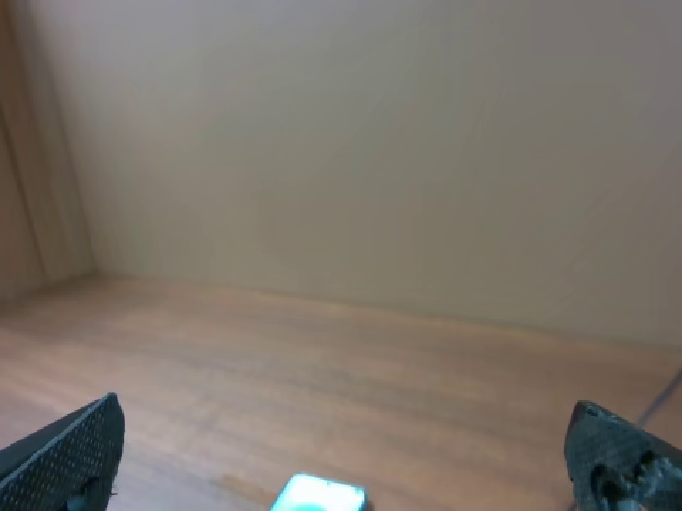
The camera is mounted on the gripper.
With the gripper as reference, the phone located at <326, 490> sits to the left.
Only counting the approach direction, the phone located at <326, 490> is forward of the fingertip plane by 19 centimetres.
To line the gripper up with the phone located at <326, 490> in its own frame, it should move 2 centimetres to the left and 26 centimetres down.
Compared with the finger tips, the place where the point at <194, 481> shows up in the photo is lower.
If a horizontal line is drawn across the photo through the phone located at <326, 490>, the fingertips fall above it.
